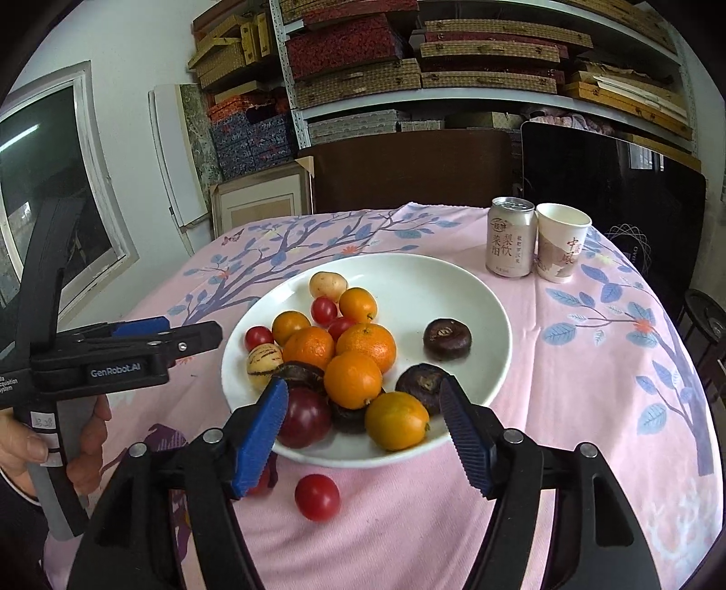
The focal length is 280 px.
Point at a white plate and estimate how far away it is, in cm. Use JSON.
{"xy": [414, 289], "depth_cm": 30.7}
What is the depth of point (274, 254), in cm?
47.9
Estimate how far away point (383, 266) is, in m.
0.331
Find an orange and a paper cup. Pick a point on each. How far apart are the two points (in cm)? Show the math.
Orange: at (351, 380), depth ≈ 16.2 cm
Paper cup: at (563, 226), depth ≈ 23.6 cm
Difference across the image ≈ 25.8 cm
Depth difference = 23.6 - 16.2 = 7.4 cm
Straight-line distance = √(difference across the image² + depth difference²) = √(25.8² + 7.4²) = 26.8 cm
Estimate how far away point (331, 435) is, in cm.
18.5
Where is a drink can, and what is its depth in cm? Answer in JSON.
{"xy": [512, 220], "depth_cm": 27.1}
